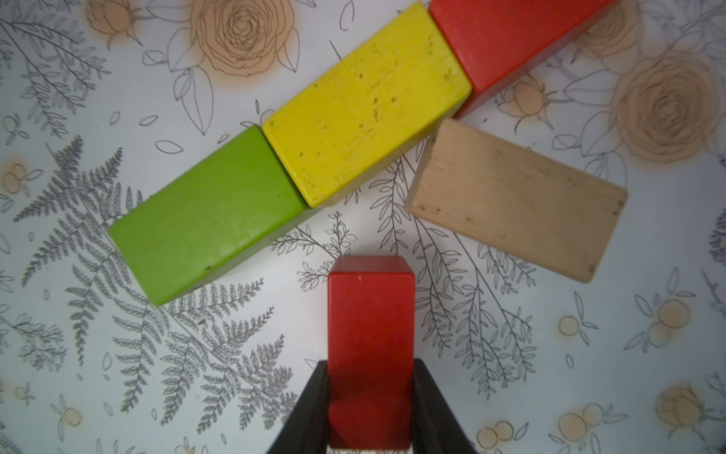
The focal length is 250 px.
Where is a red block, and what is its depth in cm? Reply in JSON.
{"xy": [371, 284], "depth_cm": 8.1}
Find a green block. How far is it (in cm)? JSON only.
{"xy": [233, 204], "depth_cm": 8.2}
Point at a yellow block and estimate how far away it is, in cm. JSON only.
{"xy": [384, 97], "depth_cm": 7.8}
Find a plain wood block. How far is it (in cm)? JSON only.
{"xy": [490, 190], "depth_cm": 7.9}
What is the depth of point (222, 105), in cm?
11.0
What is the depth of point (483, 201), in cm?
7.9
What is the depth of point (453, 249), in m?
0.110
